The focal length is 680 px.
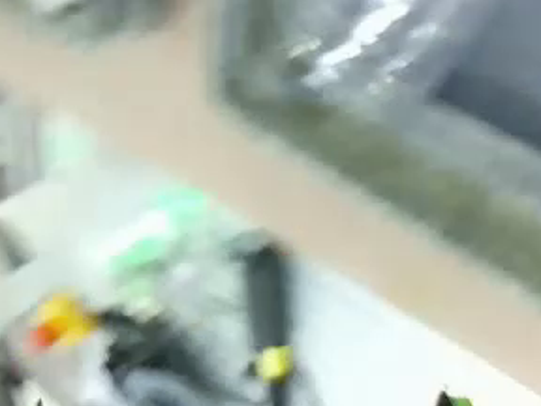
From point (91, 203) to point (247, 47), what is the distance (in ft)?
1.303

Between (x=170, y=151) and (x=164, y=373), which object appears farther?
(x=164, y=373)

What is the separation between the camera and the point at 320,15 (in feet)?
1.253

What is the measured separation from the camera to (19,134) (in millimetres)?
2165

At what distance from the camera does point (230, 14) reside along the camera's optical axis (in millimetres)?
350

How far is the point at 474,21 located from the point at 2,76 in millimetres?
450

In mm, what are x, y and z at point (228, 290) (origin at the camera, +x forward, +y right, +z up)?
(750, -46, -95)

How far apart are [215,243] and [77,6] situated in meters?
0.342

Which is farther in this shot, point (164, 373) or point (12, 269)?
point (164, 373)

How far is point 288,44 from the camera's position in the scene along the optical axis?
392 mm

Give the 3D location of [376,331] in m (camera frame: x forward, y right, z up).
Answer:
(0.667, 0.106, -0.125)

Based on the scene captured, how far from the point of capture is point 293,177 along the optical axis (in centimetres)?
46.4

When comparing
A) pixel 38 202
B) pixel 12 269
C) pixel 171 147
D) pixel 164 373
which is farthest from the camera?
pixel 164 373

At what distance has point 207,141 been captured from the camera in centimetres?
49.6

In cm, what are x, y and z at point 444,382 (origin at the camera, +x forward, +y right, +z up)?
(64.1, 17.1, -17.0)

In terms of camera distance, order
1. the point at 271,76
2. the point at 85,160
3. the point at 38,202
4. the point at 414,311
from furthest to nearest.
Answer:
the point at 85,160 → the point at 38,202 → the point at 414,311 → the point at 271,76

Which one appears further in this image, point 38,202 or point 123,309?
point 123,309

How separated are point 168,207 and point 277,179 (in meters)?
0.303

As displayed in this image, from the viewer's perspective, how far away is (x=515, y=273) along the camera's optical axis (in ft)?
1.027

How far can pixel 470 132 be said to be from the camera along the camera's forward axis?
1.201 ft

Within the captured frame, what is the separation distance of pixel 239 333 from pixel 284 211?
31.6cm

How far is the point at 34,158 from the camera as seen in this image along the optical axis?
7.164ft

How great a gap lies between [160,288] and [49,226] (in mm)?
166
